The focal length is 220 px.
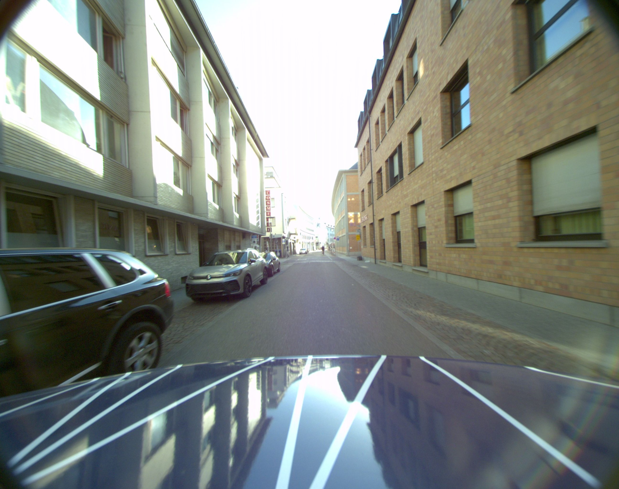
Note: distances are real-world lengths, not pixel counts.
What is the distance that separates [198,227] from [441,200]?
11626 mm

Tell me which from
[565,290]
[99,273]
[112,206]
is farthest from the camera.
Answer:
[112,206]

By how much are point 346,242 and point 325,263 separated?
1448 cm

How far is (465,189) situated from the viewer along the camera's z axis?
711cm

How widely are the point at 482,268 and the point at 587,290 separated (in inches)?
97.6

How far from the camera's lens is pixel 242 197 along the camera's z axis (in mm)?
17754

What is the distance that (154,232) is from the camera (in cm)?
1044

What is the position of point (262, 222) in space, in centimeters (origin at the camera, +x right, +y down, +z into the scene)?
(-535, -275, 2405)

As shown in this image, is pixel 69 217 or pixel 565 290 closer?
pixel 565 290

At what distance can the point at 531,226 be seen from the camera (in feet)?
16.9

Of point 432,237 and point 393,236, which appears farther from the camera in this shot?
point 393,236

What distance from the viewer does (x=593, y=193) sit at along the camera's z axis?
4.02 m

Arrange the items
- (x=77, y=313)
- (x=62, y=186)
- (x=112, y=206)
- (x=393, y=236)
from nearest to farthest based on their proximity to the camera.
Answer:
(x=77, y=313)
(x=62, y=186)
(x=112, y=206)
(x=393, y=236)

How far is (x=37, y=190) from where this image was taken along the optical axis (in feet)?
13.7

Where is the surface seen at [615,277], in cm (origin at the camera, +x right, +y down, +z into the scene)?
(499, 50, 355)

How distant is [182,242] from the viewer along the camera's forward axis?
10.4 m

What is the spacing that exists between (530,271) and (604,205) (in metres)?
1.80

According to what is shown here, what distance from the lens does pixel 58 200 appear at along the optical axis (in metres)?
4.89

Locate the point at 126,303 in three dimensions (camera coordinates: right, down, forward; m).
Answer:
(-2.25, 0.69, 2.65)

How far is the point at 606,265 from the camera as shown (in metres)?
3.67

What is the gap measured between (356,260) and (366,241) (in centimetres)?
594

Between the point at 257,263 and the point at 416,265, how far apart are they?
7.95 m

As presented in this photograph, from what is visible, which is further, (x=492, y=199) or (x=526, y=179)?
(x=492, y=199)
